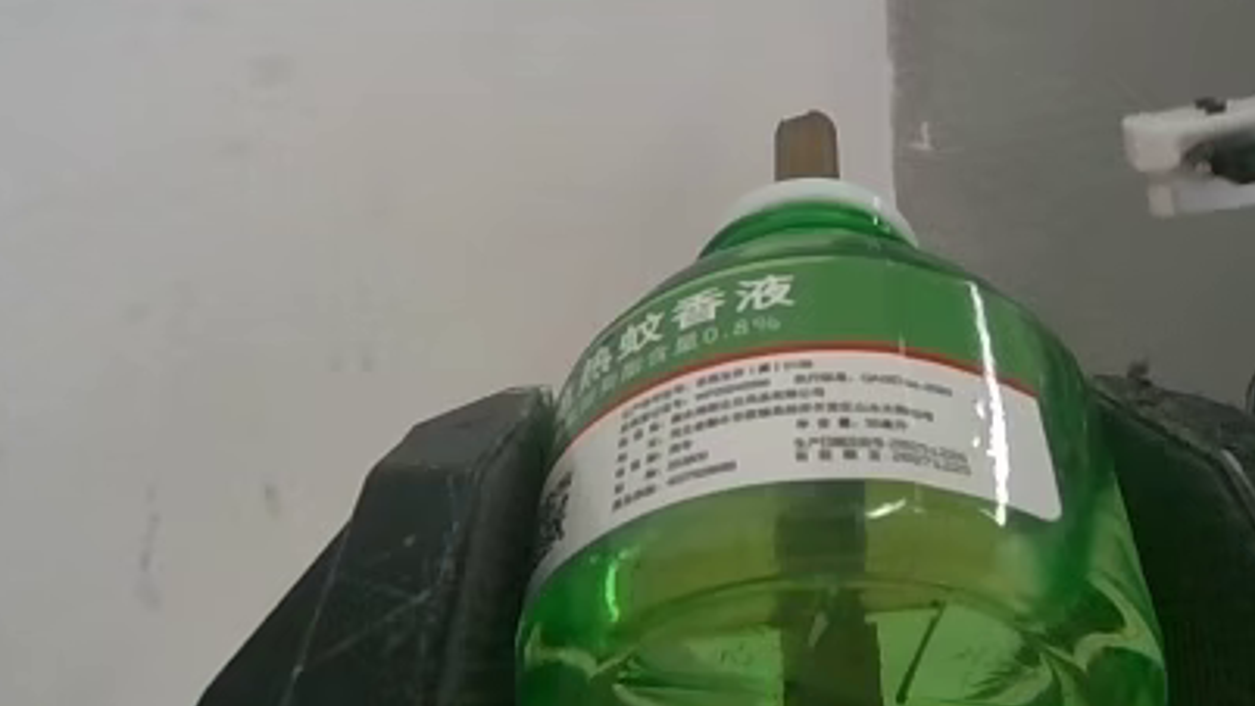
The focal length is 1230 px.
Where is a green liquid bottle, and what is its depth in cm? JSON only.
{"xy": [835, 626], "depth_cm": 7.0}
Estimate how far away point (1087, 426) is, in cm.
8.0
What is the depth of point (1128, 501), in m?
0.082
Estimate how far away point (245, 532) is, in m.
0.215
